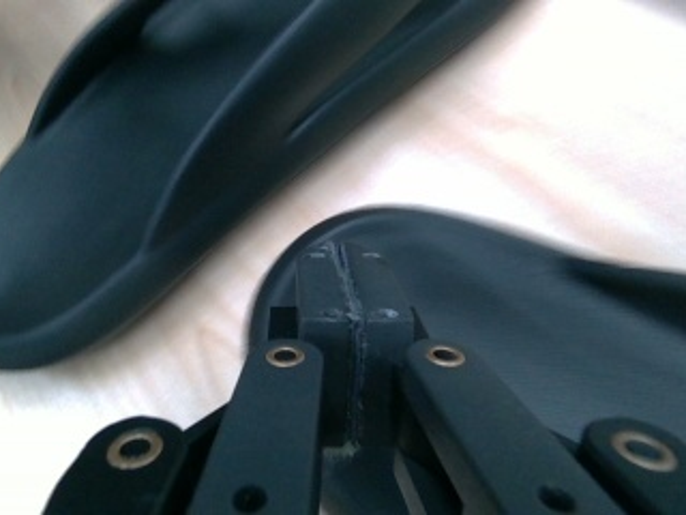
the depth at pixel (230,97)?
A) 0.129 metres
B) 0.182 metres
-> A)
the depth at pixel (191,144)?
A) 0.072 metres
B) 0.239 metres
C) 0.435 metres
D) 0.131 metres
-> D)
the depth at pixel (384,432)?
A) 0.083 metres
B) 0.040 metres
C) 0.009 metres
D) 0.019 metres
-> A)
the depth at pixel (108,177)?
A) 0.359 metres
B) 0.157 metres
C) 0.544 metres
D) 0.238 metres
-> B)
the depth at pixel (125,413)?
A) 0.148 metres
B) 0.078 metres
-> A)
the depth at pixel (271,74)?
A) 0.062 metres
B) 0.131 metres
-> B)
